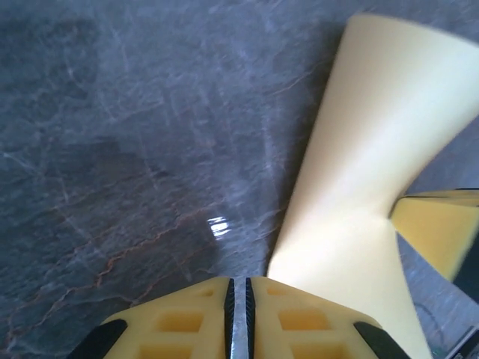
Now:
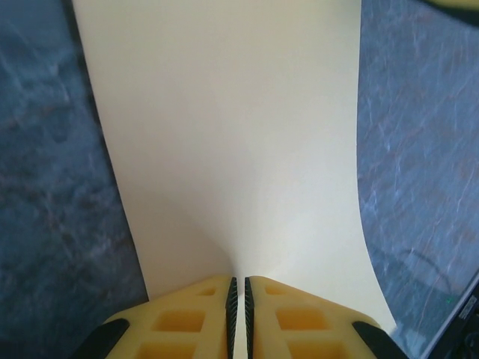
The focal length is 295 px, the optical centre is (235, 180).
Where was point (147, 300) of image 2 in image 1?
on the gripper
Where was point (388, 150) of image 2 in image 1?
hidden
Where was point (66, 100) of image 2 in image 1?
[261, 238]
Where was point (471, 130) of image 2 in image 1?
out of view
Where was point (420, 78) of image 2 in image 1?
hidden
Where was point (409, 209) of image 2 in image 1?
[420, 283]
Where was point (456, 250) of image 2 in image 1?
[451, 314]
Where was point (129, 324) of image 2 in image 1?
on the gripper
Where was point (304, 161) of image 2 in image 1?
[359, 257]
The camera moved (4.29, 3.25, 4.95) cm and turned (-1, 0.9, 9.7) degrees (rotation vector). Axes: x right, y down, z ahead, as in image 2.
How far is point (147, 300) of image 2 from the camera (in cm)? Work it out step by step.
In image 1: it moves with the camera, so can't triangulate
Estimated depth: about 7.6 cm
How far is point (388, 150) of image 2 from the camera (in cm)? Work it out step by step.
In image 1: hidden, so can't triangulate
Estimated depth: about 14.0 cm
